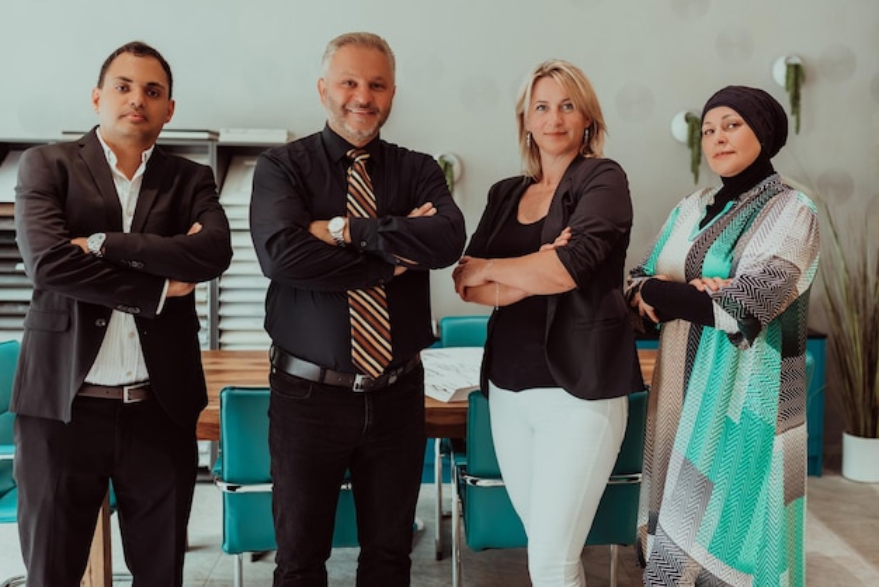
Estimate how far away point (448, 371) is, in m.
3.039
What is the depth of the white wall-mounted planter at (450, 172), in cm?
460.9
